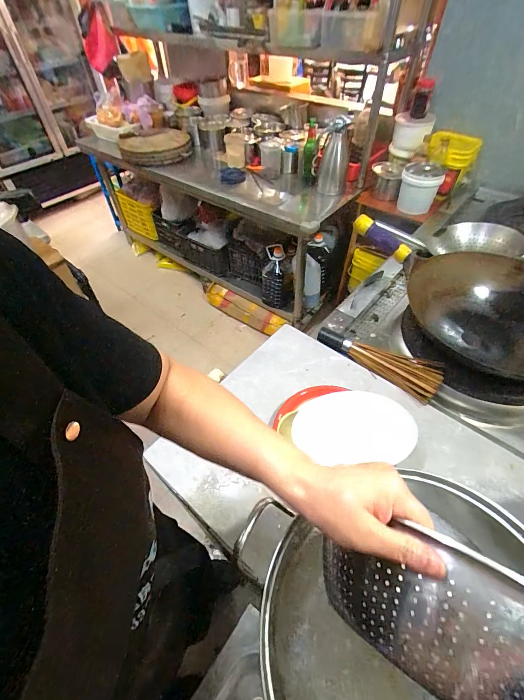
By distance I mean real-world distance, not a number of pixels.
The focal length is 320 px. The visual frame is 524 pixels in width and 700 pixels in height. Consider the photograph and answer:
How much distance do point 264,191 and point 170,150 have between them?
0.611 meters

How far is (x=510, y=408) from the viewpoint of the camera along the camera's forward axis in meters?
0.713

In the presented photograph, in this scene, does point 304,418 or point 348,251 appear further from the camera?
point 348,251

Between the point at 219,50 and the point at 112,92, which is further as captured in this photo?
the point at 112,92

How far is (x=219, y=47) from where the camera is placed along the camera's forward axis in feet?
5.115

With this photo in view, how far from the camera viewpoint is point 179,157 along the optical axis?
64.77 inches

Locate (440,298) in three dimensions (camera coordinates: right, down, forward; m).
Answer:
(0.502, -0.144, 0.897)

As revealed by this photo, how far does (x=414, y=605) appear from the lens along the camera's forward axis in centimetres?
23.9

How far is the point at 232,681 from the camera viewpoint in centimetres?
46.6

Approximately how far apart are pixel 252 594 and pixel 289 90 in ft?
6.604

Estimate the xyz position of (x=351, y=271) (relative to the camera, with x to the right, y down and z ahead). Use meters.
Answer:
(0.472, -0.409, 1.674)

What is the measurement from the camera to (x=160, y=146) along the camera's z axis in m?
1.656

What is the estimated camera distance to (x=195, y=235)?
189.6cm

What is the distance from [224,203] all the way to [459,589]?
1.501 metres

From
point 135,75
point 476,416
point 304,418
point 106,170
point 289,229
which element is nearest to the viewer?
point 304,418

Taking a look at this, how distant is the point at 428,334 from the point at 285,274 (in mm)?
966

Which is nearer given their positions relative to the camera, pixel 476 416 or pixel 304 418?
pixel 304 418

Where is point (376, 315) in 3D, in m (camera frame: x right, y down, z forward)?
(0.349, -0.104, 0.973)

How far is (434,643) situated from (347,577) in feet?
0.250

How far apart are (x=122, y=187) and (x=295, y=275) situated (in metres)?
1.273

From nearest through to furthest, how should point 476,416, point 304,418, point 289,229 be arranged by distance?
point 304,418, point 476,416, point 289,229

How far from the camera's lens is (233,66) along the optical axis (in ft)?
5.376

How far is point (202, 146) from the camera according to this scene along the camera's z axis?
1602mm
